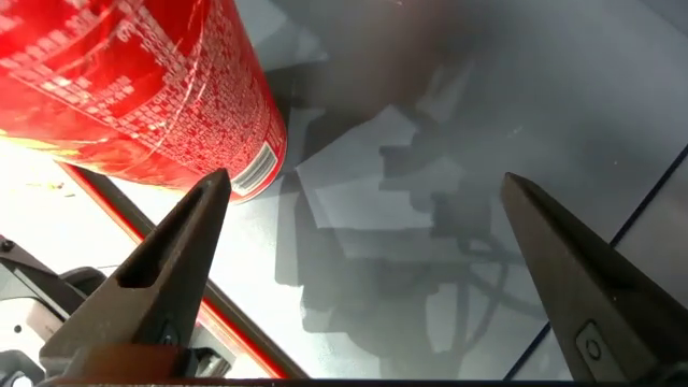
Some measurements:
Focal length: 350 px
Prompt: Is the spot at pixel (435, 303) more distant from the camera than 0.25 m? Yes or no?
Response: No.

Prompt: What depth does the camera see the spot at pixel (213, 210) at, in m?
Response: Approximately 0.10 m.

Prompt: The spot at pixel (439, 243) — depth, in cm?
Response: Approximately 20 cm.

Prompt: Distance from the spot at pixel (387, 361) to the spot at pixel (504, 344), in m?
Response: Approximately 0.06 m.

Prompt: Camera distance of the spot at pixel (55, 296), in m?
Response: Approximately 0.33 m.

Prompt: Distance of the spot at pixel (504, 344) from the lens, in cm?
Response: Approximately 19 cm.

